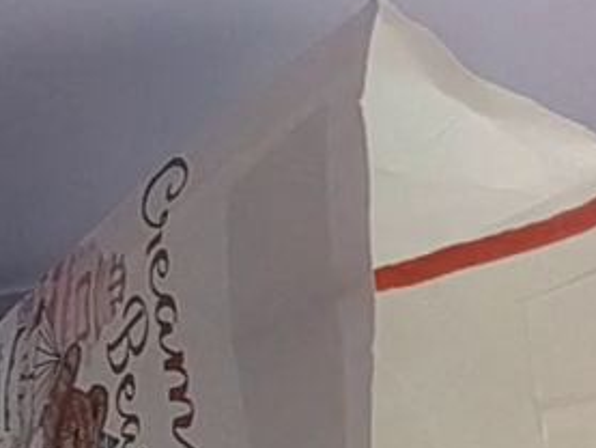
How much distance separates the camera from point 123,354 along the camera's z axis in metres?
0.18

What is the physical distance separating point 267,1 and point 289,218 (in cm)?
35.1

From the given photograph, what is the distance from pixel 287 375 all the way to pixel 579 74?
0.57 m

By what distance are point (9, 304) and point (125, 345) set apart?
0.44 m

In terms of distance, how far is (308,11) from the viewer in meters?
0.47

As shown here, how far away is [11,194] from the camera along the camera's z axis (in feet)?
1.64

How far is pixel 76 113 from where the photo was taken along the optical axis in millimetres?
467

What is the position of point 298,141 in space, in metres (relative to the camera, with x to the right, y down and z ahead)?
(0.000, -0.015, 0.133)

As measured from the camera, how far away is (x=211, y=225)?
150 mm

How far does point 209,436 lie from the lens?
135 mm

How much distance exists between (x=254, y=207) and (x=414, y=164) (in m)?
0.05

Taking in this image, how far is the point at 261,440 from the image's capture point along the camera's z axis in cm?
12.0

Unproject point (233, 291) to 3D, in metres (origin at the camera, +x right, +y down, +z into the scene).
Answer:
(-0.012, 0.013, 0.138)

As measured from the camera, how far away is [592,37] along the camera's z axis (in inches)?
22.41

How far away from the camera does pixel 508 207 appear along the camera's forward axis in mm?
198

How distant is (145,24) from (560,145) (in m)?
0.32

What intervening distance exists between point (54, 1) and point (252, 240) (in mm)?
323

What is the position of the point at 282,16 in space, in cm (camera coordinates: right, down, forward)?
(-1.1, -13.6, 46.3)
